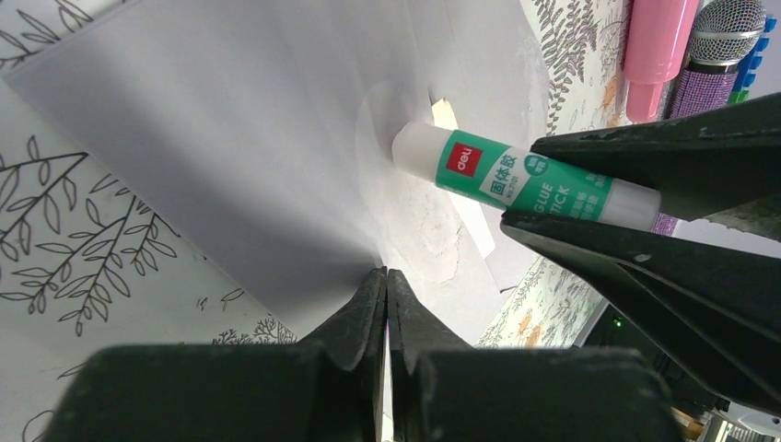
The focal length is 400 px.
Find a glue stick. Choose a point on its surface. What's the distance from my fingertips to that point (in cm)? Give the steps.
Where the fingertips would meet: pixel (386, 275), depth ≈ 14.9 cm
Glue stick: pixel (478, 168), depth ≈ 11.7 cm
Forward = object depth - fingertip depth = 11.7 - 14.9 = -3.2 cm
Right of the fingertips ≈ 2.8 cm
Down from the fingertips ≈ -3.6 cm
Straight-line distance = √(forward² + right² + down²) = √((-3.2)² + 2.8² + (-3.6)²) = 5.6 cm
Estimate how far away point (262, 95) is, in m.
0.099
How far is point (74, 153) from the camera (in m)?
0.076
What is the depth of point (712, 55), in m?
0.342
